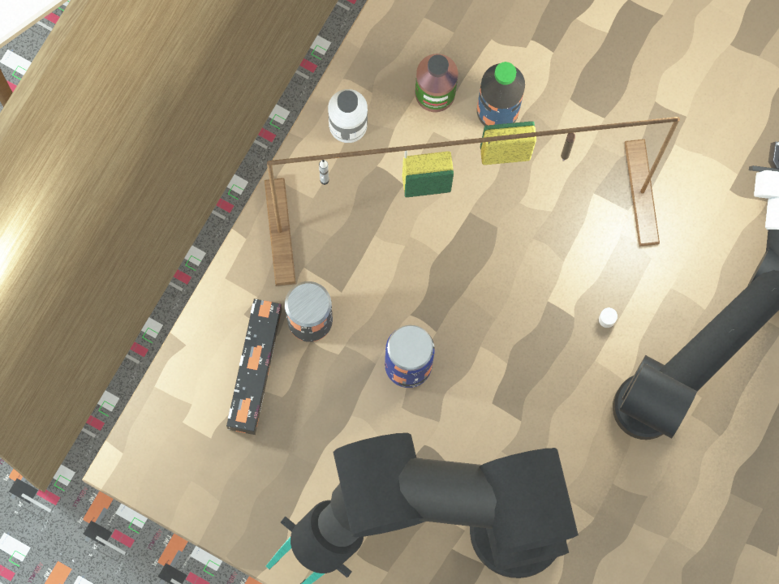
sensor-to-cylinder @ [608, 317] distance (m): 3.2
range to the surface at [633, 434] (m): 3.2
depth reading for the can @ [308, 311] (m): 3.1
depth at the bottle @ [347, 115] (m): 3.2
which nearer the surface at [343, 97] vs the surface at [540, 459]: surface at [540, 459]
distance from the surface at [587, 141] to the surface at [343, 97] (m): 0.4
the surface at [415, 531] distance from lens (m): 3.2
